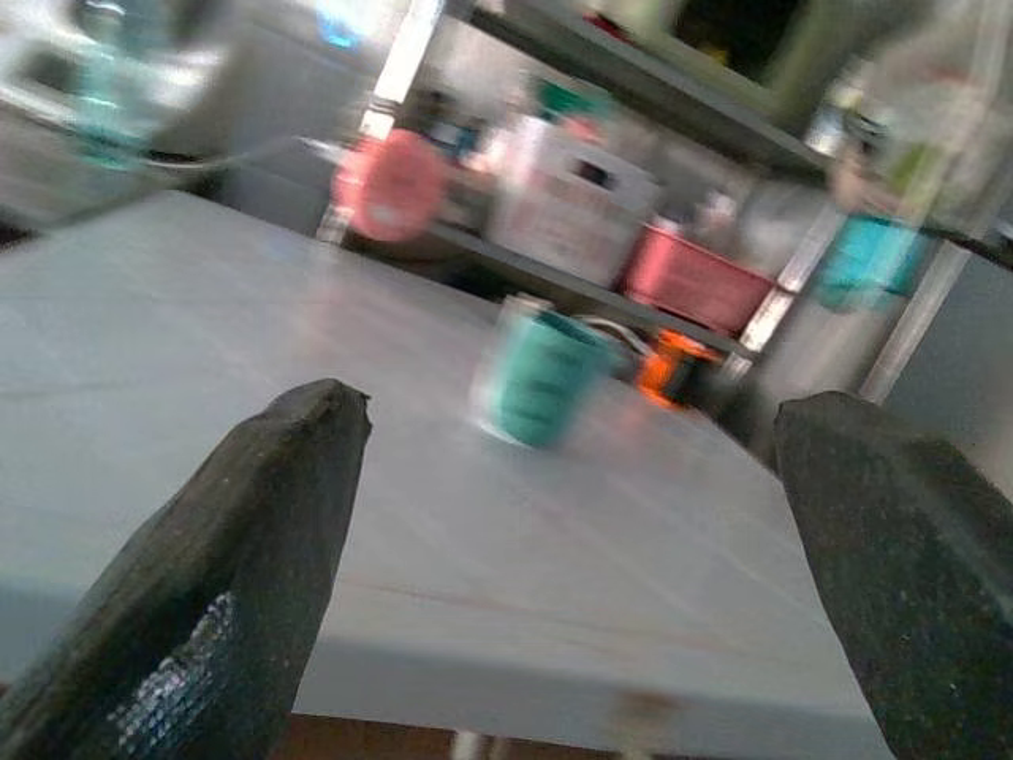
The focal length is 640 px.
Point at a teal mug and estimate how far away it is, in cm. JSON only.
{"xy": [550, 360], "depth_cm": 46.4}
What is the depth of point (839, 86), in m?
1.05
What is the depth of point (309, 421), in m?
0.08
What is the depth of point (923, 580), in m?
0.07
